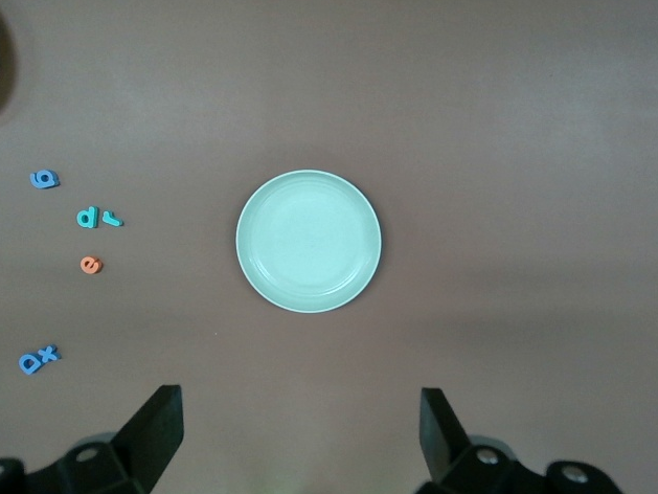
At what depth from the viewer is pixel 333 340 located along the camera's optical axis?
60.5 centimetres

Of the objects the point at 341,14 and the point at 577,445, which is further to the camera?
the point at 577,445

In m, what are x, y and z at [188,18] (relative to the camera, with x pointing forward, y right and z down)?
(0.531, -0.184, -0.300)

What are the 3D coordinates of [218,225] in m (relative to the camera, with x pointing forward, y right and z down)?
(0.580, -0.159, -0.031)

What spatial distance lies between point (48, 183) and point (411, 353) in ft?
1.891

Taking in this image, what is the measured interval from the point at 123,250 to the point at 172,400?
51.7 centimetres

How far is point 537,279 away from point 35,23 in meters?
0.772

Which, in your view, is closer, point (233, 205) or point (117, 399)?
point (233, 205)

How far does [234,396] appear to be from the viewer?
629mm

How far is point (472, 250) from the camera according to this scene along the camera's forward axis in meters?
0.571

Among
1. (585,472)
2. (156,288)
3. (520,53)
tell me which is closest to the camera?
(585,472)

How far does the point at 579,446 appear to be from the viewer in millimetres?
620

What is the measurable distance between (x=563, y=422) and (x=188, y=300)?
601 millimetres

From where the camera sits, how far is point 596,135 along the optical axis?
21.11 inches

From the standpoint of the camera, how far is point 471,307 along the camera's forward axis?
1.925ft

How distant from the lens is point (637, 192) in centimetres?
54.7

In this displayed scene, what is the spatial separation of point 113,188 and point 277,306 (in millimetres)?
288

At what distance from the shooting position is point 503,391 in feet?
1.997

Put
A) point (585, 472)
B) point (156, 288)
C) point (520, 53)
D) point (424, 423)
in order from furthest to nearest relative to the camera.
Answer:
point (156, 288) > point (520, 53) > point (424, 423) > point (585, 472)

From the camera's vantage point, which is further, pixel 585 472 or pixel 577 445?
pixel 577 445

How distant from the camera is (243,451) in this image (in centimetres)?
64.7

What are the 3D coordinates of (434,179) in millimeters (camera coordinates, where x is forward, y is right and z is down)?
(556, 145, -93)

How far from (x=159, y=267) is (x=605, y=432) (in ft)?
2.374
